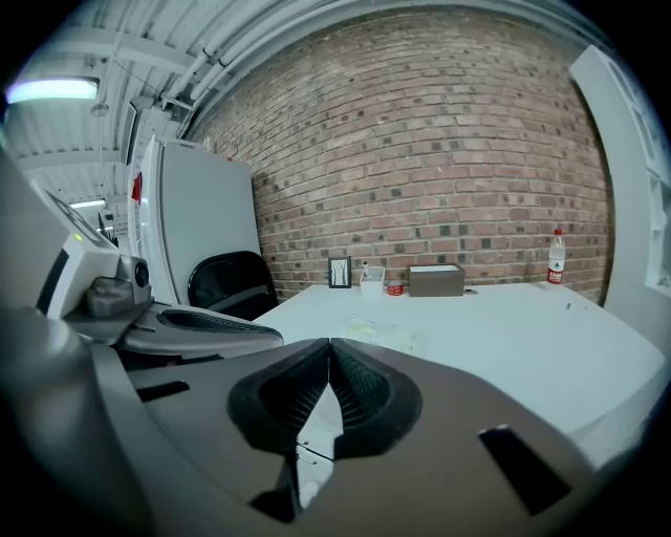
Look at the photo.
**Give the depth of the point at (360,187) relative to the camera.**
65.9 cm

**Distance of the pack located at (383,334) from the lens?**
27.6 cm

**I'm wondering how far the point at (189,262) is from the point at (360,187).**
79.3 cm

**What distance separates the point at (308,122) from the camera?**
67.3 cm

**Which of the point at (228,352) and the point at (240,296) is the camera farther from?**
The point at (240,296)

